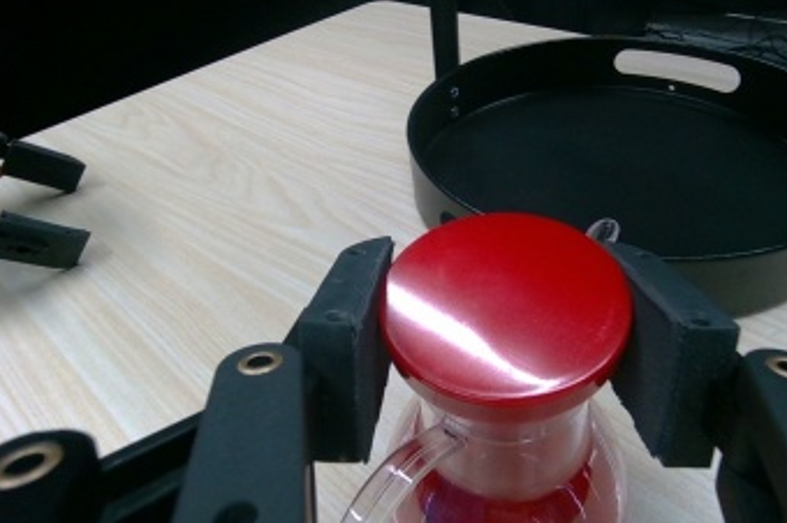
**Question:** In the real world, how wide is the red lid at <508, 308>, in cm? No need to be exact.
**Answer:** 4

